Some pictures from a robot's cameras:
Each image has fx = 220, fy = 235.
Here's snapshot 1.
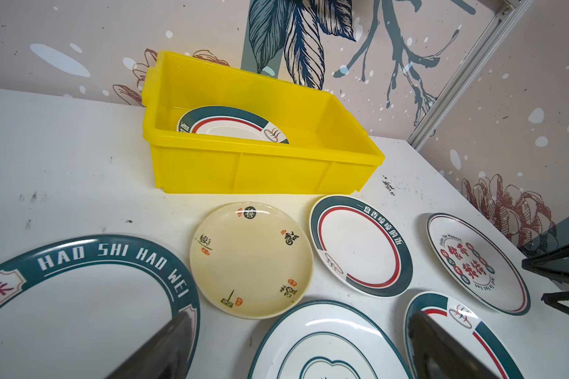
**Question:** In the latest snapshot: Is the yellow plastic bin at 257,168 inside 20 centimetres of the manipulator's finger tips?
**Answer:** No

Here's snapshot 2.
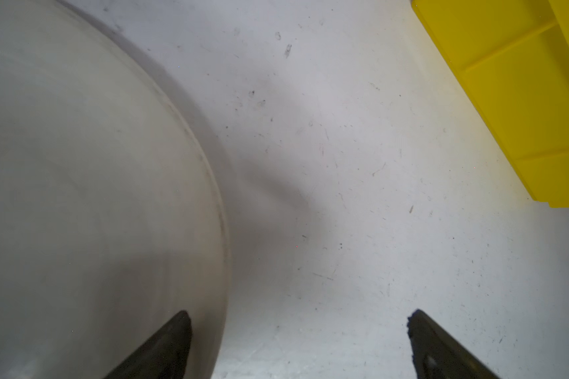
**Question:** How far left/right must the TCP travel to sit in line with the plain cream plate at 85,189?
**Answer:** Left by 9.0 centimetres

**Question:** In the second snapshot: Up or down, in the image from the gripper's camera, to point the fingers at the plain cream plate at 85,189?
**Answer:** Up

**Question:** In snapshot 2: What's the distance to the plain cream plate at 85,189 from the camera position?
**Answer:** 9.5 centimetres

